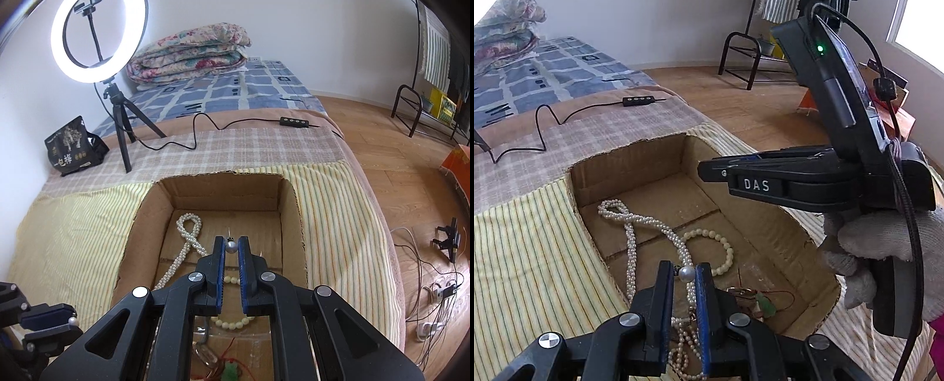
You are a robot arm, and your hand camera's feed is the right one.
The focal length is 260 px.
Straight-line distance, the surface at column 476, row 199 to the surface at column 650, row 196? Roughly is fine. 248 mm
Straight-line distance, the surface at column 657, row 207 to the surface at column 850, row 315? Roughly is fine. 267 mm
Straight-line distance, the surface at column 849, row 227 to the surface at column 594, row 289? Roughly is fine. 215 mm
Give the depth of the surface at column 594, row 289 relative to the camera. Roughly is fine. 212 mm
